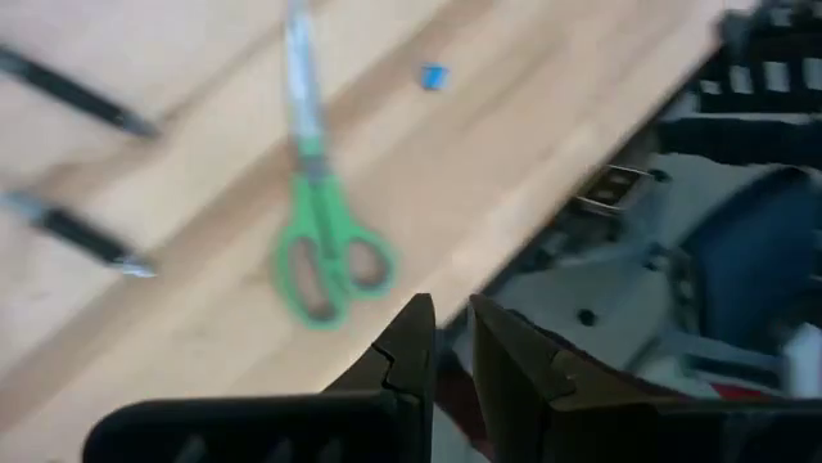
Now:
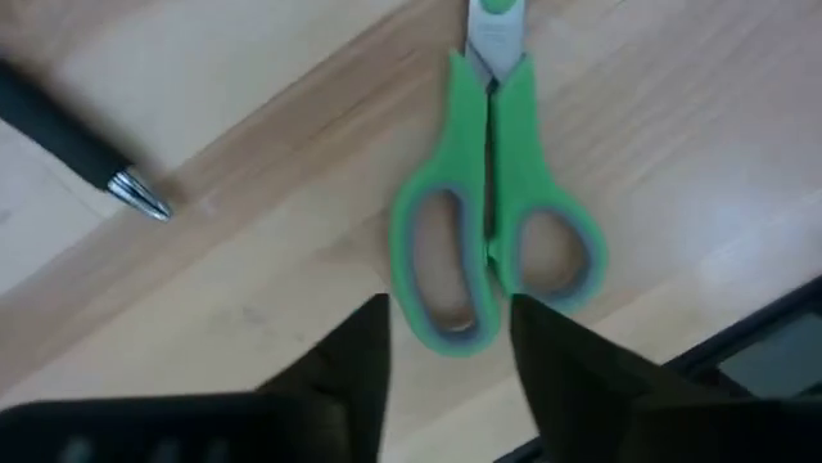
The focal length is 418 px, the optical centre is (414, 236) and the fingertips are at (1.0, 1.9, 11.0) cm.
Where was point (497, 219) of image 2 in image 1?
[333, 248]
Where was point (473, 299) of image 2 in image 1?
[330, 297]
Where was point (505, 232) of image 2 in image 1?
[339, 254]
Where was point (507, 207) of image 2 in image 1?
[339, 240]
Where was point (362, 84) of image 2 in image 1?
[248, 192]
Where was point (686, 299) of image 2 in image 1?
[448, 274]
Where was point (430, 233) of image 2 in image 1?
[297, 260]
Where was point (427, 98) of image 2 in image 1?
[283, 193]
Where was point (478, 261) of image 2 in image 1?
[327, 275]
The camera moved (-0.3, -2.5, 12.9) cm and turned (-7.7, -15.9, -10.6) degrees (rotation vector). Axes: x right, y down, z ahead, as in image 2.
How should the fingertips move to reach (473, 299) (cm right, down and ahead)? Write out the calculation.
In image 1: (330, 297)
Lens distortion: small
Without the rotation = (330, 297) rotated by (7.7, 15.9, 10.6) degrees = (443, 234)
Parallax in y = 234 − 299 = -65 px
Pixels from centre = 234 − 236 = -2 px
Depth = (focal length × move down − pixels from centre × move ahead) ÷ parallax = (418 × (-2.5) − (-2) × 12.9) ÷ (-65) = (-1045 − (-25.8)) ÷ (-65) = -1019.2 ÷ (-65) = 15.7 cm
Right of the camera = (x − centre x) × depth ÷ focal length = (473 − 414) × 15.7 ÷ 418 = 2.2 cm
Down from the camera = (y − centre y) × depth ÷ focal length = (299 − 236) × 15.7 ÷ 418 = 2.4 cm
From the fingertips = (right, down, depth) − fingertips = (2.2, 2.4, 15.7) − (1.0, 1.9, 11.0) = (1.2, 0.5, 4.7) cm
If I closed now, would that point be between the fingertips? no
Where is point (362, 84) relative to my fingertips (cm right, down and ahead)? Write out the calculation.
In image 1: (248, 192)
Lens distortion: small
Without the rotation = (248, 192) rotated by (7.7, 15.9, 10.6) degrees = (384, 120)
Parallax in y = 120 − 84 = 36 px
Pixels from centre = 120 − 236 = -116 px
Depth = (focal length × move down − pixels from centre × move ahead) ÷ parallax = (418 × (-2.5) − (-116) × 12.9) ÷ 36 = (-1045 − (-1496.4)) ÷ 36 = 451.4 ÷ 36 = 12.5 cm
Right of the camera = (x − centre x) × depth ÷ focal length = (362 − 414) × 12.5 ÷ 418 = -1.6 cm
Down from the camera = (y − centre y) × depth ÷ focal length = (84 − 236) × 12.5 ÷ 418 = -4.5 cm
From the fingertips = (right, down, depth) − fingertips = (-1.6, -4.5, 12.5) − (1.0, 1.9, 11.0) = (-2.6, -6.4, 1.5) cm
If I closed now, would that point be between the fingertips? no
